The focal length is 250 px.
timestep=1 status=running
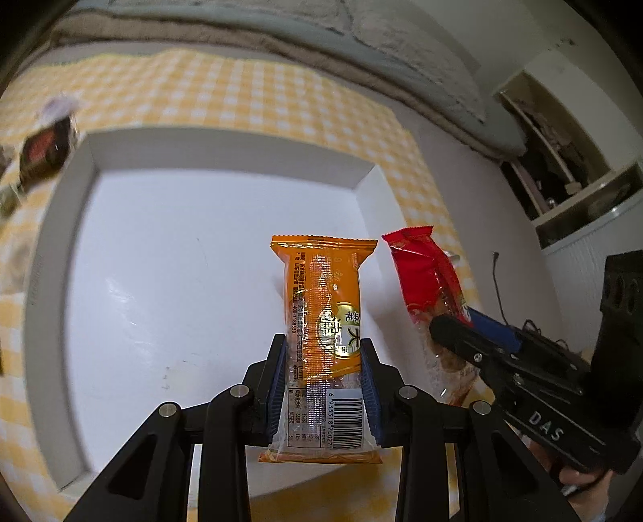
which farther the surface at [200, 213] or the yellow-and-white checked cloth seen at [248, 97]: the yellow-and-white checked cloth seen at [248, 97]
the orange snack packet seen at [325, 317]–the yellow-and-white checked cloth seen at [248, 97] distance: 10 in
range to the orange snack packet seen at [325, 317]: 4 in
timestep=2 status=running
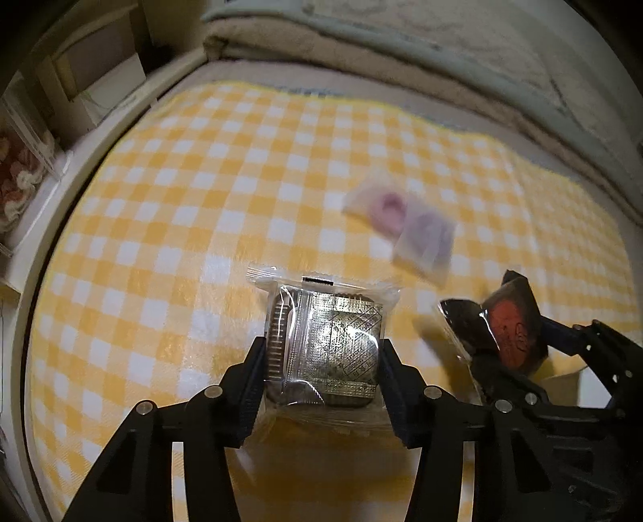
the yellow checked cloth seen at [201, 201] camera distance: 6 in
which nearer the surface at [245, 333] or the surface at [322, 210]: the surface at [245, 333]
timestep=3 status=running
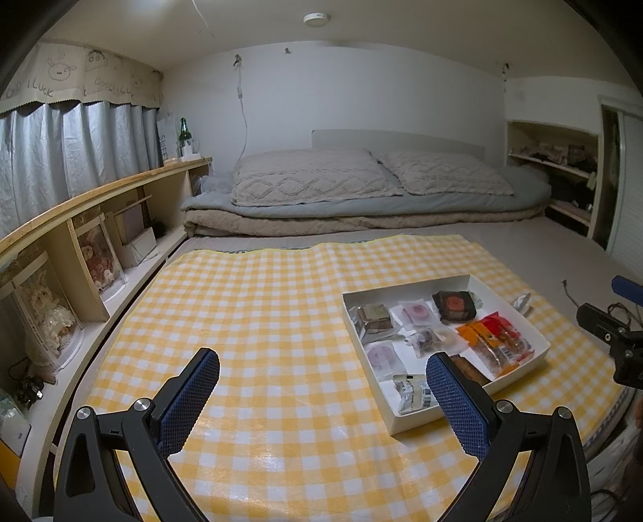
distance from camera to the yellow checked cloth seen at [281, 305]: 19 in
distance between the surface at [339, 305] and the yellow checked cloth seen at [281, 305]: 4 in
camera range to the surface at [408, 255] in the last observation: 26 in
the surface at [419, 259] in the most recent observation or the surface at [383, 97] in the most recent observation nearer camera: the surface at [419, 259] in the most recent observation
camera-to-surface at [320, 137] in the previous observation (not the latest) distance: 8 in
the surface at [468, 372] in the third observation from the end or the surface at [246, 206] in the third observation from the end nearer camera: the surface at [468, 372] in the third observation from the end
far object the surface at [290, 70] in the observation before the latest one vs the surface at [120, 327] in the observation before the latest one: the surface at [290, 70] in the observation before the latest one
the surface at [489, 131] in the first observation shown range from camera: 25 in
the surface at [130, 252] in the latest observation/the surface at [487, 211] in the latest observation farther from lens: the surface at [487, 211] in the latest observation
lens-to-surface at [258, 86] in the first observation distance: 9 in
